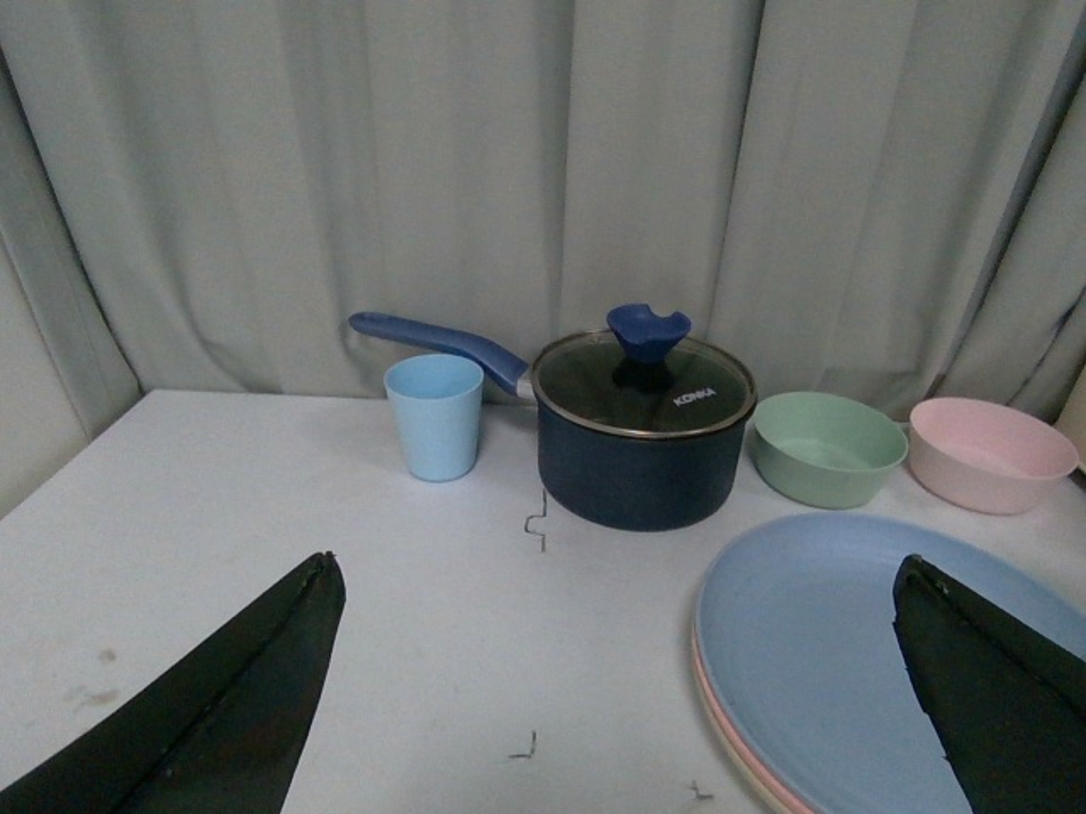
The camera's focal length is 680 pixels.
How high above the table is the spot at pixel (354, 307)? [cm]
10.6
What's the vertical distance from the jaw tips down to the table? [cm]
26.2
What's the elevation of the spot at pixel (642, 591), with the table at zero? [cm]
0.0
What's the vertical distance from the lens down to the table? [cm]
33.2
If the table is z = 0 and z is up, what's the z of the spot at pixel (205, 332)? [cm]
7.3
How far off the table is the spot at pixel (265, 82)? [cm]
28.6
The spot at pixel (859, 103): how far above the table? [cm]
28.1
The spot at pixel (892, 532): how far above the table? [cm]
3.4
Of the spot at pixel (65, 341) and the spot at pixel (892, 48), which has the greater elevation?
spot at pixel (892, 48)
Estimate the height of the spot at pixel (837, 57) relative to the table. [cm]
30.9
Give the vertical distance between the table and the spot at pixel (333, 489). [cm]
0.0
